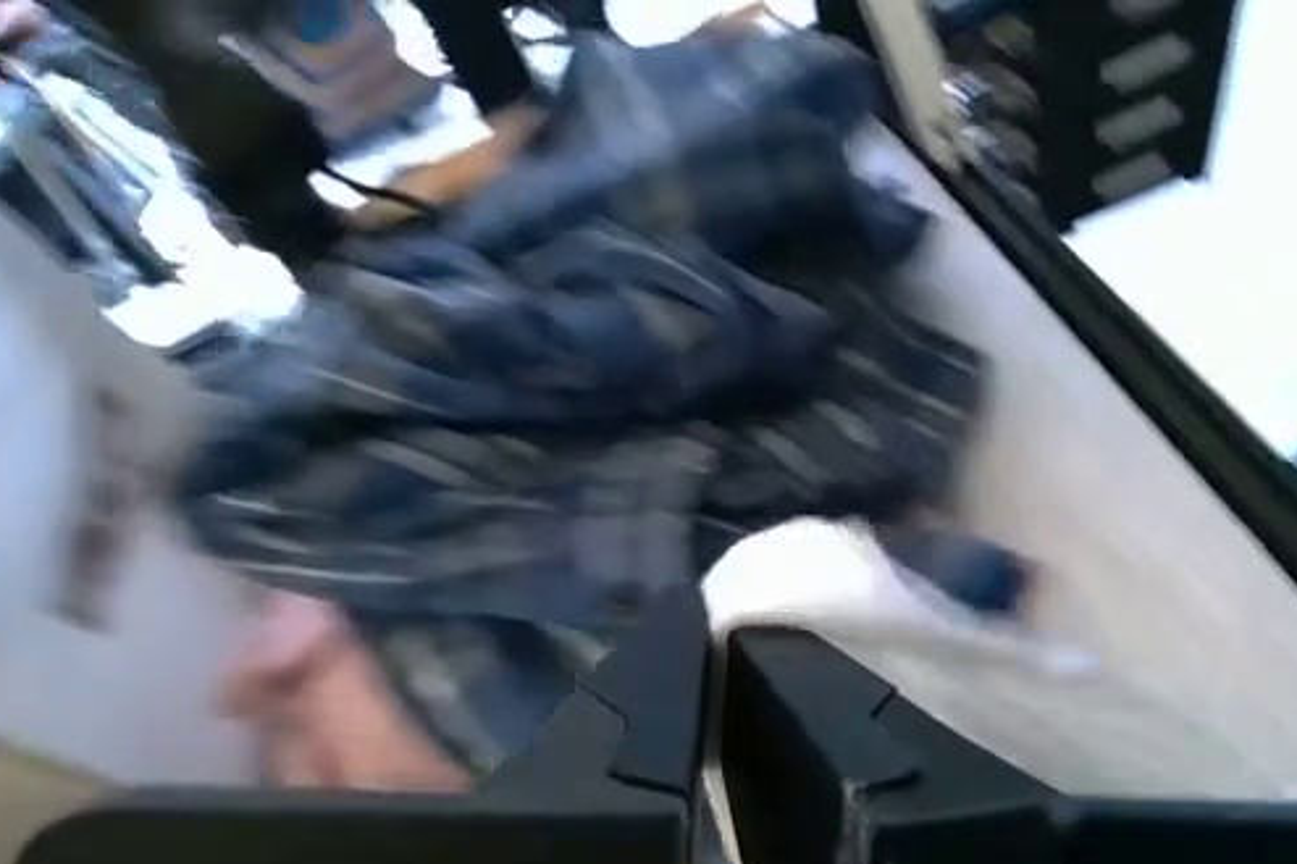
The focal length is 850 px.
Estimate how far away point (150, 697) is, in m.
0.337
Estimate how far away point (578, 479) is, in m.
0.242
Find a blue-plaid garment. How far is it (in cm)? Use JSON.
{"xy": [586, 379], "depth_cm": 25.1}
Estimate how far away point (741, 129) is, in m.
0.284
